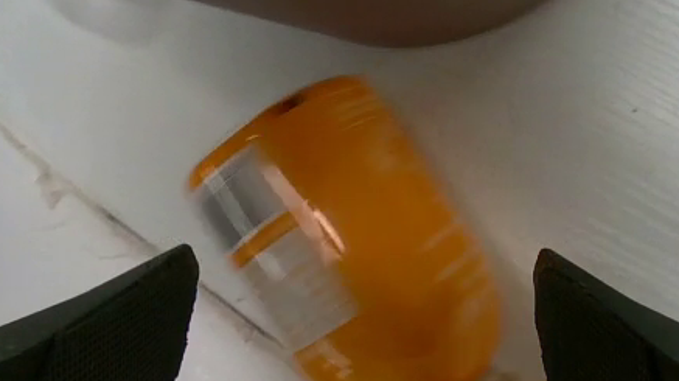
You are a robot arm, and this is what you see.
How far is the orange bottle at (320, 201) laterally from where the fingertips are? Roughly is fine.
Left 1 centimetre
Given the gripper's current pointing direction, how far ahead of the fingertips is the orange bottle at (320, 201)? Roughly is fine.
1 centimetre
